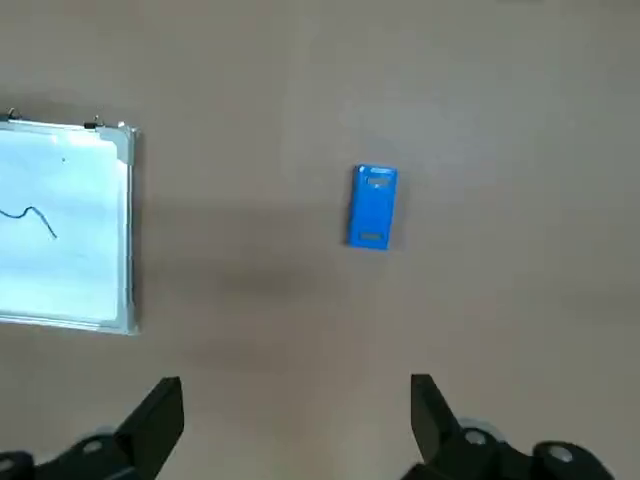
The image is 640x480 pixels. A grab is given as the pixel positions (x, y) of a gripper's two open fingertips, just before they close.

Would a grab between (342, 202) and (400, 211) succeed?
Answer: Yes

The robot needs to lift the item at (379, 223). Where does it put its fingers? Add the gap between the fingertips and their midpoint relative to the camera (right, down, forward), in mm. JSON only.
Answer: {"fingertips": [[344, 203], [398, 209]], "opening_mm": 75, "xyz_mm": [68, -48, 531]}

